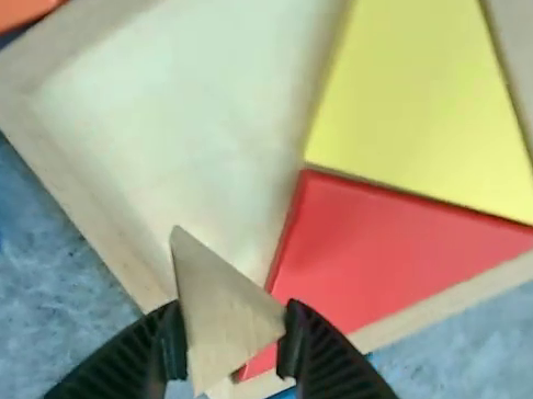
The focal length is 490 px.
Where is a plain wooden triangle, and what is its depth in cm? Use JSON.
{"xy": [233, 318], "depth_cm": 11.3}
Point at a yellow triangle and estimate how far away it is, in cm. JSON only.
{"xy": [418, 117], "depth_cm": 11.9}
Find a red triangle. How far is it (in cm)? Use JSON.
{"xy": [366, 251], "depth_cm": 13.4}
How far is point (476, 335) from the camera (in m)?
0.156
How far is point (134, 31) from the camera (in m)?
0.114
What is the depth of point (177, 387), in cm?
16.6
